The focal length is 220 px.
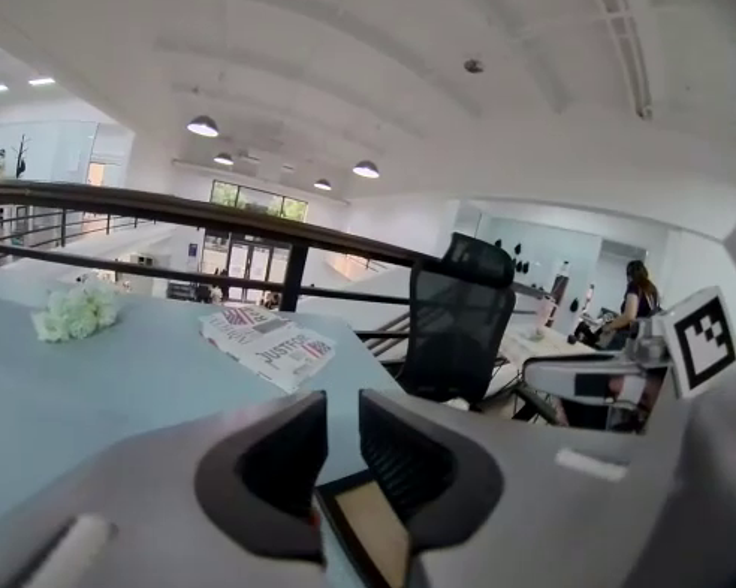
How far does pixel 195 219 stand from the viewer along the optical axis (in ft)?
1.658

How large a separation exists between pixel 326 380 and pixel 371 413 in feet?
1.084

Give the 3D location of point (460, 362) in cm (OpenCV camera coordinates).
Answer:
(37.2, 27.8, 86.8)

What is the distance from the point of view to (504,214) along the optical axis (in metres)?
4.375

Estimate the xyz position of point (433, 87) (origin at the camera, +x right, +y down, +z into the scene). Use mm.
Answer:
(1059, -3106, 2603)

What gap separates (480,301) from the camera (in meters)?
0.889

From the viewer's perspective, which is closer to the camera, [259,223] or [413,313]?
[259,223]

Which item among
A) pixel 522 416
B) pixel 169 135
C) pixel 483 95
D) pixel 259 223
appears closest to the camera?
pixel 259 223

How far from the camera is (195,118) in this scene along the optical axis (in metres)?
2.216

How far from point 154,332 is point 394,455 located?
486 millimetres

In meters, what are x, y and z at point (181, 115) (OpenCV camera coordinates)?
(-3.901, -3.785, 3.009)

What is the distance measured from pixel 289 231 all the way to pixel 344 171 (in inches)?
244.29

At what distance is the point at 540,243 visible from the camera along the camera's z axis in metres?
3.916

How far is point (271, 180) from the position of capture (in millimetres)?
5406

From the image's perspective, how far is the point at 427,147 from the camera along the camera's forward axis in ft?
13.481

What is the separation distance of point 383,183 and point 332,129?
1.844 metres

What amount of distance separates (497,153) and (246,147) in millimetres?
5486

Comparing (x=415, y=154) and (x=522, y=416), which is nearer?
(x=522, y=416)

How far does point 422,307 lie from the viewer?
0.840 m

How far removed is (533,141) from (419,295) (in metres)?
3.417

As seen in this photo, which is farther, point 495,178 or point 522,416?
point 495,178

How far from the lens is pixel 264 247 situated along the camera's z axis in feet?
19.029

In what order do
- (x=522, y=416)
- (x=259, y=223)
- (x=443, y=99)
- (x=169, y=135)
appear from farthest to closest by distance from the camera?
(x=169, y=135), (x=443, y=99), (x=522, y=416), (x=259, y=223)
